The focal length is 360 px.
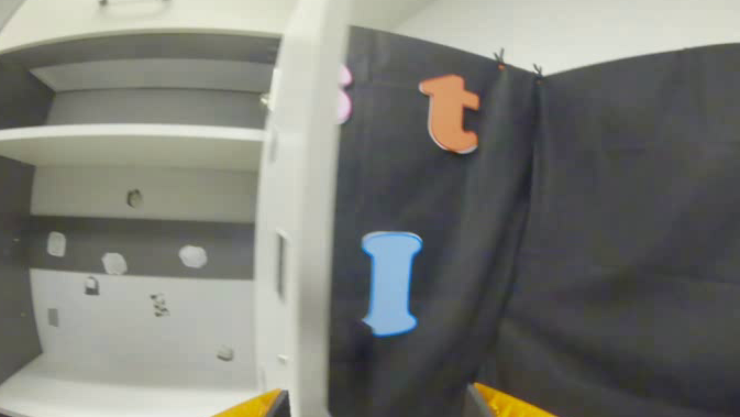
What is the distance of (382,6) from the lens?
2.310 metres

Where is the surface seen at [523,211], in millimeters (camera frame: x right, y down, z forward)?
(493, 3, 1053)

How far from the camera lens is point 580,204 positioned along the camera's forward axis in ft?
2.928

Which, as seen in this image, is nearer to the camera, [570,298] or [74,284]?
[74,284]

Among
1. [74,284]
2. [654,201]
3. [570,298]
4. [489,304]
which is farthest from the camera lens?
[489,304]

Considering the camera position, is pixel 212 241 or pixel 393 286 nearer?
pixel 212 241

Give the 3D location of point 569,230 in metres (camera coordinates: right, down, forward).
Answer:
(0.579, 0.058, 0.907)

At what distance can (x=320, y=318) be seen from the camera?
0.153 meters

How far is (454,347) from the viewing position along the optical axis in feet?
3.243

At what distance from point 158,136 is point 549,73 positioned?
134.2 centimetres

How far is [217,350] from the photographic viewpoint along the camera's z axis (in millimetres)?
580

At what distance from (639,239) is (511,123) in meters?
0.575

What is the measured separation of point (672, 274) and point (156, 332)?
1.139 meters

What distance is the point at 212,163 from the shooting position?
0.535m

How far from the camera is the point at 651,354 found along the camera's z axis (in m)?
0.581

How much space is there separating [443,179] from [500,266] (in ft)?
1.171

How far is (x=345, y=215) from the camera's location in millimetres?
880

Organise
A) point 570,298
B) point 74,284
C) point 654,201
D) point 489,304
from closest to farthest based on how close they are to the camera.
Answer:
point 74,284 → point 654,201 → point 570,298 → point 489,304

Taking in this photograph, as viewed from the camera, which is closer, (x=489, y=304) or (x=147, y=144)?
(x=147, y=144)

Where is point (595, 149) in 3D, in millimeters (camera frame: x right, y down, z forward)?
(661, -220, 878)

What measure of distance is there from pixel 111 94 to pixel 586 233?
3.936 ft

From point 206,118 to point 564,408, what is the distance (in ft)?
3.934

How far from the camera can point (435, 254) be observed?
0.987m
